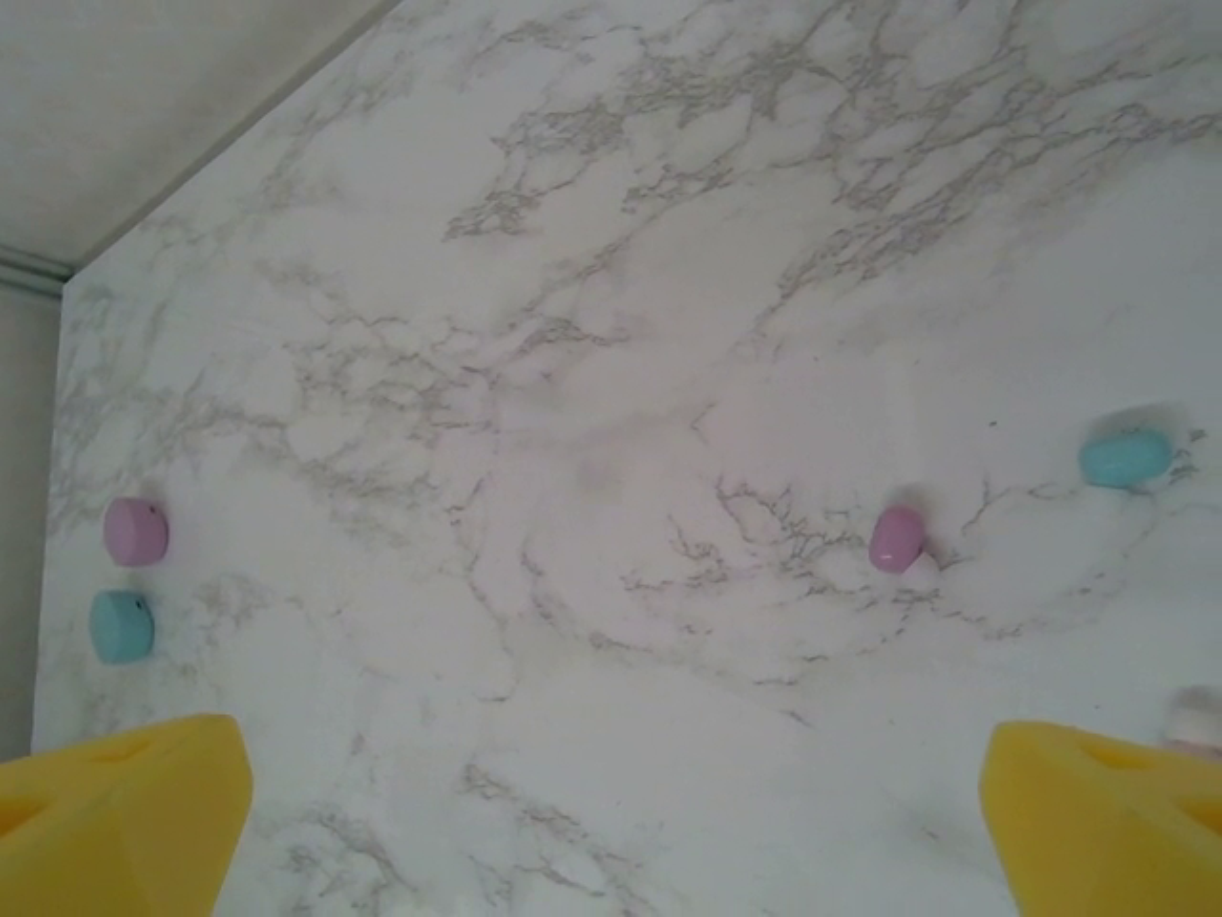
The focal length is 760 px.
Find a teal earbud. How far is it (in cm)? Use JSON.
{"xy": [1127, 455], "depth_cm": 20.1}
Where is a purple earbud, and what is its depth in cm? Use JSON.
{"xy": [896, 539], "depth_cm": 23.2}
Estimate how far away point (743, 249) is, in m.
0.292
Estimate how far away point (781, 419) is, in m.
0.274
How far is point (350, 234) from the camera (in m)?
0.453
